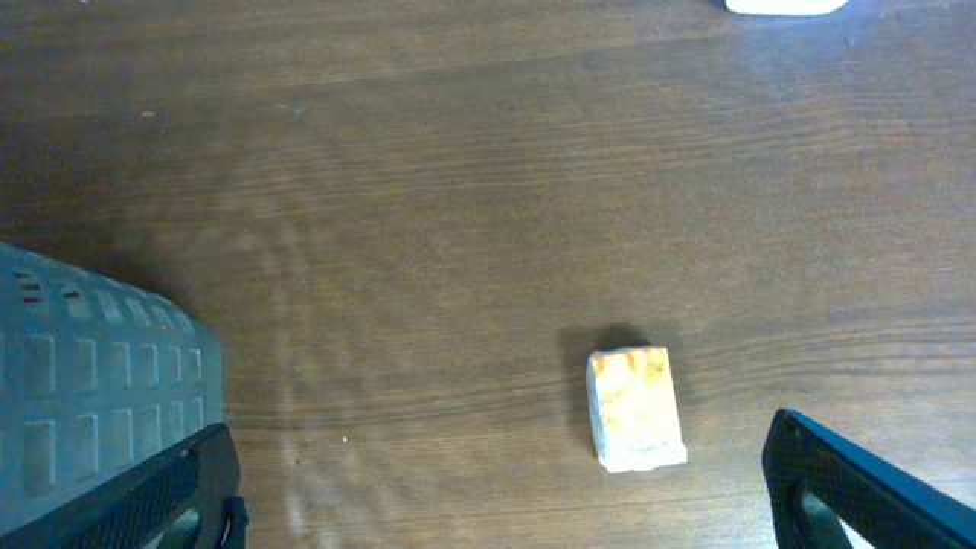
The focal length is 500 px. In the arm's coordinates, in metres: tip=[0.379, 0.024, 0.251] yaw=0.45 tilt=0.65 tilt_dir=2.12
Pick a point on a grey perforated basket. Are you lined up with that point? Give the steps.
Grey perforated basket: at (110, 360)
Where the gripper would land if it went straight down: (515, 393)
Error right in the picture ≈ -0.196 m
Error up in the picture ≈ 0.018 m
Picture right, in the arm's axes = (cos(yaw), sin(yaw)) = (cos(0.45), sin(0.45)) = (0.900, 0.435)
Picture up, in the arm's axes = (-sin(yaw), cos(yaw)) = (-0.435, 0.900)
Move = error right · picture right + error up · picture up = -0.196 · (0.900, 0.435) + 0.018 · (-0.435, 0.900) = (-0.184, -0.069) m
Target = tip + move = (0.379, 0.024) + (-0.184, -0.069) = (0.195, -0.045) m
Length of the move = √((-0.184)² + (-0.069)²) = 0.197 m
Lined up (within 0.02 m)? 0.197 ≥ 0.02, so no
